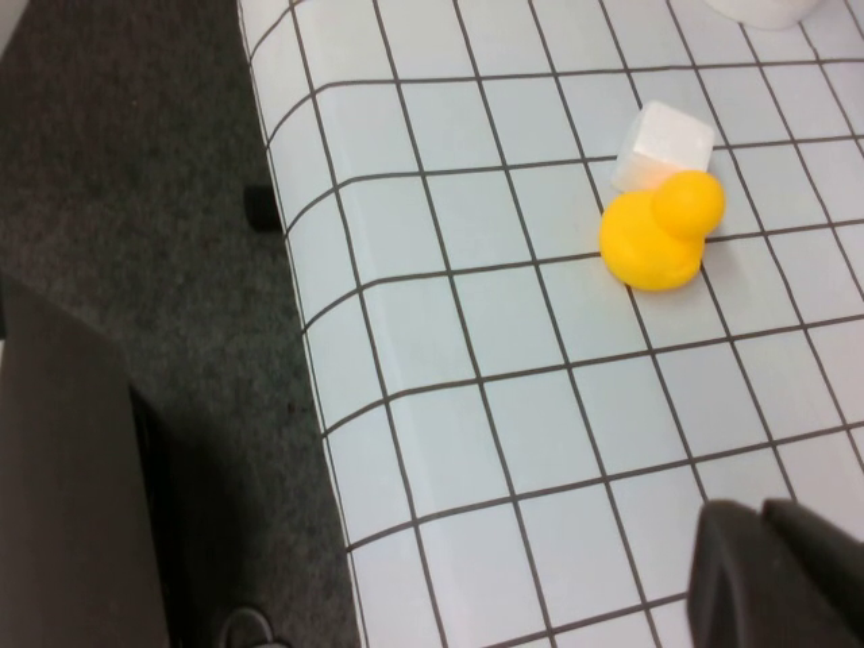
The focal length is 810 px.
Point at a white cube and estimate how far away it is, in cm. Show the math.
Position in the image: (667, 142)
Edge pixels: (651, 187), (684, 112)
Apparent size = √((684 − 651)² + (187 − 112)²) = 82 px
Actual size ≈ 3.7 cm
Distance from the camera = focal length × actual size ÷ apparent size = 810 × 3.7 ÷ 82 = 36.5 cm
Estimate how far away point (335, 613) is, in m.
0.918
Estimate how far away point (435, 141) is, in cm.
39.1
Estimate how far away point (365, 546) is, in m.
0.331
